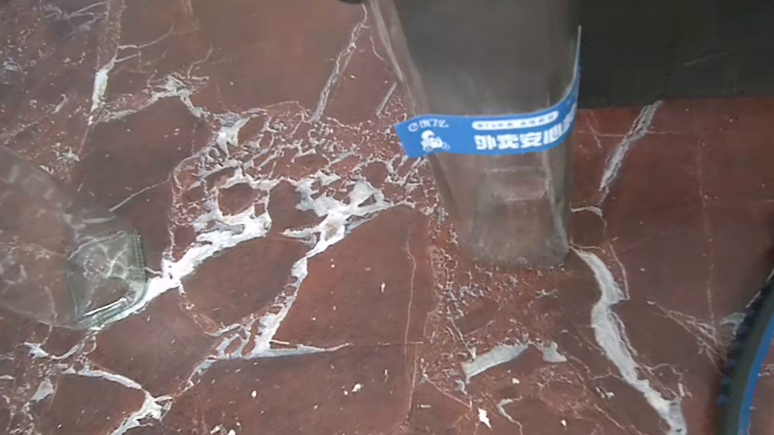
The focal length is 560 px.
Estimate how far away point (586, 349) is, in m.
0.267
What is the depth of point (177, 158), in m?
0.363
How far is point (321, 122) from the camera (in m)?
0.347
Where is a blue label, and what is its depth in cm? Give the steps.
Pixel: (460, 134)
Edge pixels: (409, 156), (576, 102)
Size in the image = √((576 - 409)² + (156 - 102)²) = 176 px
Real size ≈ 5.7 cm
Depth = focal length · real size / size in the image = 560 · 5.7 / 176 = 18.1 cm
